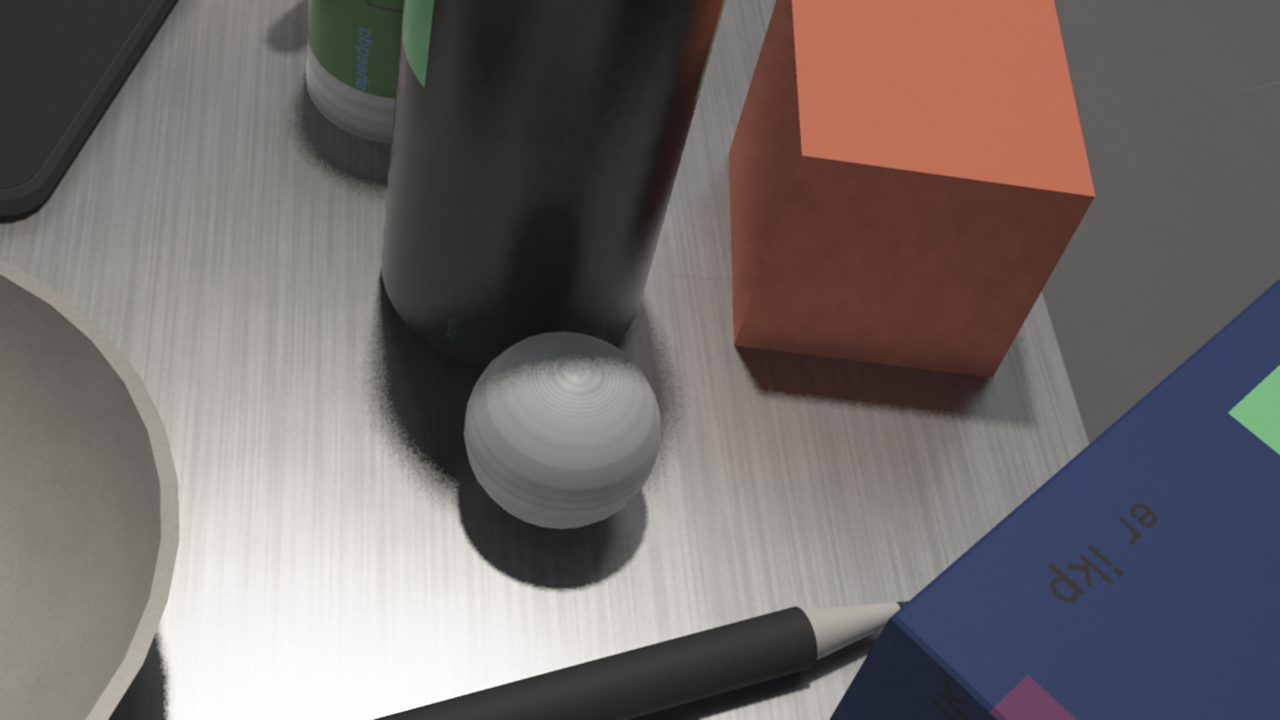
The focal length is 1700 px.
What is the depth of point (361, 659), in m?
0.33
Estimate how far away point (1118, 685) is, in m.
0.27
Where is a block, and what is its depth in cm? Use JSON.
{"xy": [903, 180], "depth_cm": 34.9}
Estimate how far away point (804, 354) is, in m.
0.40
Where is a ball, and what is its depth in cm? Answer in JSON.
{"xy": [562, 430], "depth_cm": 32.5}
